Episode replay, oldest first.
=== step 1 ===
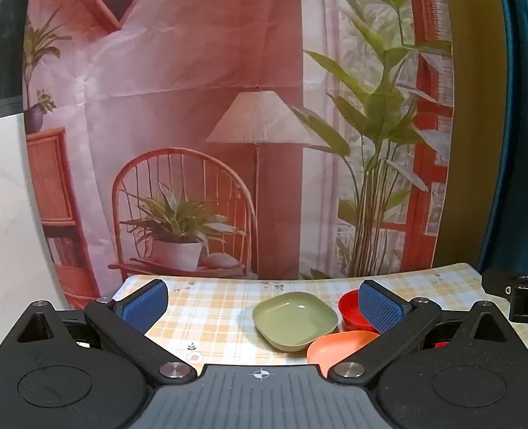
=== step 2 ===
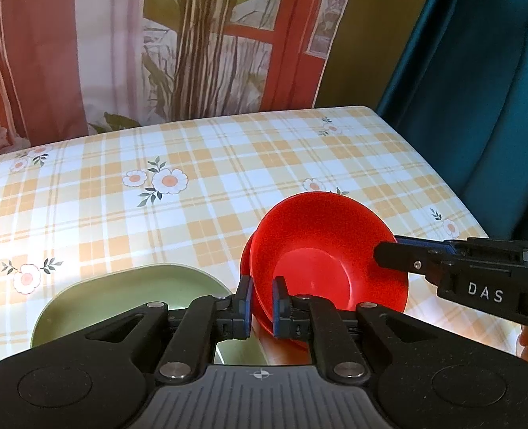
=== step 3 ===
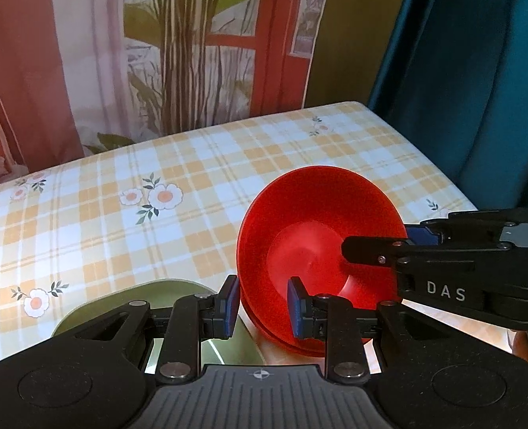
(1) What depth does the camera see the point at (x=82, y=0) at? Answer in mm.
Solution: 240 mm.
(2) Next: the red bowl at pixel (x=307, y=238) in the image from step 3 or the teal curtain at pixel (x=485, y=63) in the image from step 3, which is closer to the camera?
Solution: The red bowl.
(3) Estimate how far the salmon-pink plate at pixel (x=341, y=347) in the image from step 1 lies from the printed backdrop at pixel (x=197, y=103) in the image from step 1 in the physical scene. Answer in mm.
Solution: 600 mm.
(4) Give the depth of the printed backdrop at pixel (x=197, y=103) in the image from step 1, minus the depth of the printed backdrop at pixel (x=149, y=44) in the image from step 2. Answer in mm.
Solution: 316 mm.
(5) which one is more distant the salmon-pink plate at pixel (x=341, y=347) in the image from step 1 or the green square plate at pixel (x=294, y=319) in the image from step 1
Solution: The green square plate.
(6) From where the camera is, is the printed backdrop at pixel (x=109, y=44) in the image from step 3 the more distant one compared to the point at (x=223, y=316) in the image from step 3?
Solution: Yes.
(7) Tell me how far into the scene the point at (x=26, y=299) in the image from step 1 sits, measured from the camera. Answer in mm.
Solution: 830 mm.
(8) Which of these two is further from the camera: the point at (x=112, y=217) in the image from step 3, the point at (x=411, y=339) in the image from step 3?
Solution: The point at (x=112, y=217) in the image from step 3.
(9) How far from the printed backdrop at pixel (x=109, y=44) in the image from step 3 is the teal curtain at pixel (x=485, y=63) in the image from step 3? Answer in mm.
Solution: 512 mm.
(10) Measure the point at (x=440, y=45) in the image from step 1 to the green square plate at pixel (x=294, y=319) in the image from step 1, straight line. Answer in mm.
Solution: 732 mm.
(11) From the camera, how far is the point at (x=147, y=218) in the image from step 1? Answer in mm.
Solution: 763 mm.
